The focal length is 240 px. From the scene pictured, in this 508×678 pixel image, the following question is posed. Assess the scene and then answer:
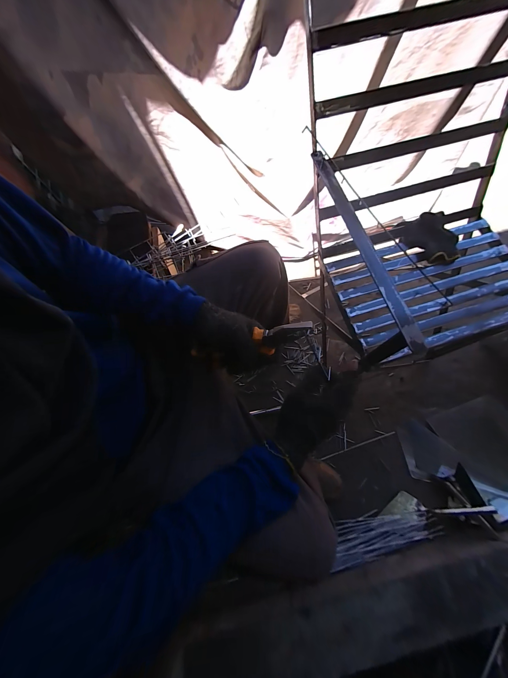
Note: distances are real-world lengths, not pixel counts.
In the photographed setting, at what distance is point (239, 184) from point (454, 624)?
1.42 meters

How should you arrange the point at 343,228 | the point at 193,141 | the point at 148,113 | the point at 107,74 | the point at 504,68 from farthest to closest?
the point at 343,228
the point at 193,141
the point at 148,113
the point at 107,74
the point at 504,68

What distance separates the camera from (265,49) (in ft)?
2.16

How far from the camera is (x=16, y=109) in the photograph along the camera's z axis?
723mm

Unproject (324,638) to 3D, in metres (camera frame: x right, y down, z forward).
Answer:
(0.179, 0.759, 0.600)

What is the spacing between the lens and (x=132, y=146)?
80.2 centimetres

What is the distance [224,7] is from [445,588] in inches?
62.83

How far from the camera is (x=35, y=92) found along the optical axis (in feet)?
2.29

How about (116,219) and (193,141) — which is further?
(116,219)

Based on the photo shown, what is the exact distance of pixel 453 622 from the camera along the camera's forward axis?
0.58 meters

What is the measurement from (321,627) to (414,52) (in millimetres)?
1612

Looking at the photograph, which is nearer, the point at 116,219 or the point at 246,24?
the point at 246,24

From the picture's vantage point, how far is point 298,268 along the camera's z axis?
3.423 ft

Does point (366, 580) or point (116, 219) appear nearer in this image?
point (366, 580)

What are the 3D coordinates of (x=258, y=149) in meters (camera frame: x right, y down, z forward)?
(0.017, -0.649, 0.811)

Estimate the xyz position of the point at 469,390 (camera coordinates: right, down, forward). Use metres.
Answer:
(0.775, 0.184, 0.851)

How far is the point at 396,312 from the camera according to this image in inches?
13.14

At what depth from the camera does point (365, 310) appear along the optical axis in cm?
50.7

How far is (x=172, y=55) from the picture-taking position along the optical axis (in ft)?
2.24

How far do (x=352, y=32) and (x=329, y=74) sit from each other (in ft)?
1.56

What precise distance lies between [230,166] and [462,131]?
67.6cm

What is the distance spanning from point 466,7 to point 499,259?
43.8 centimetres

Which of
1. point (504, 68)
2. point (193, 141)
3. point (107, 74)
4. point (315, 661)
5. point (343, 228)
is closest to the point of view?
point (504, 68)
